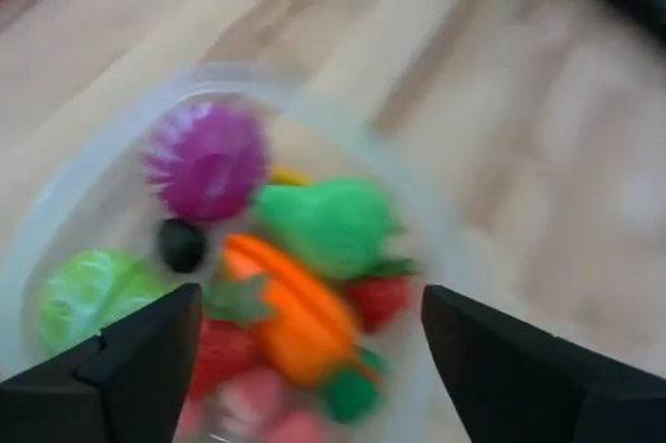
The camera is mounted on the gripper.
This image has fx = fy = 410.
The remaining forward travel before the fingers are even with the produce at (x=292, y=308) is 2 inches.
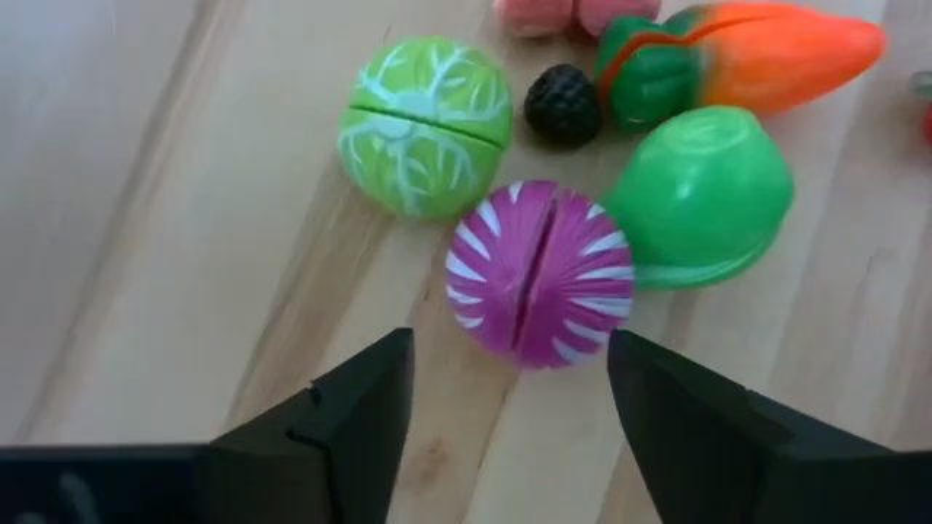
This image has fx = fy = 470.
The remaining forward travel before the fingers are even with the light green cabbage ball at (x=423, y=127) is 1 inch.
